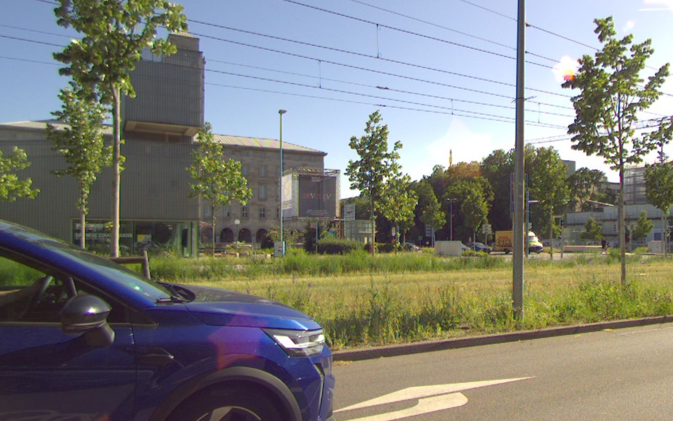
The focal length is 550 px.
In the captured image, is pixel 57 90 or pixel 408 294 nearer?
pixel 408 294

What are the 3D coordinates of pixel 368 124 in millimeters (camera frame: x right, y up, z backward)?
(1240, 3137, -20848)

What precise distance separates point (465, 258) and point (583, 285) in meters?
11.1

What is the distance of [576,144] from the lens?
1128cm

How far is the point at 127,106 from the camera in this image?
117 feet

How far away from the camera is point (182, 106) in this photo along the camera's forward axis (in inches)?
1452

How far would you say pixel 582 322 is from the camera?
8065 mm

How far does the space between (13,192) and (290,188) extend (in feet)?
106

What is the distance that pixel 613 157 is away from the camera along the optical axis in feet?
37.9

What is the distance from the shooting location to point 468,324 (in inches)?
303

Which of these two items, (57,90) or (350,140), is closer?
(57,90)

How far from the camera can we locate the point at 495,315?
805cm

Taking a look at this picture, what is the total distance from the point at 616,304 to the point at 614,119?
433 cm

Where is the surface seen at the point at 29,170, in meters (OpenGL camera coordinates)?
(-17.83, 2.20, -33.37)

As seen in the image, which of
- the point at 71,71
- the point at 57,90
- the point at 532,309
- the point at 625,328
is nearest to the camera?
the point at 71,71

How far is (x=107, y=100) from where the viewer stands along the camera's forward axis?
679cm

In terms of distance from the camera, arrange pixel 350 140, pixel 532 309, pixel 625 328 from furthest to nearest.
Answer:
pixel 350 140
pixel 532 309
pixel 625 328

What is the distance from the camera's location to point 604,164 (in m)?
11.5

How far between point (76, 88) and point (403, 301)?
637 cm

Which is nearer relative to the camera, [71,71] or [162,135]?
[71,71]

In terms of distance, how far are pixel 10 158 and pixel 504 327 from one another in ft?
91.0

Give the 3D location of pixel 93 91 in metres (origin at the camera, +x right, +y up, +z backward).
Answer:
(-3.03, 1.42, -7.15)

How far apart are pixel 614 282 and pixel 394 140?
12.1 m
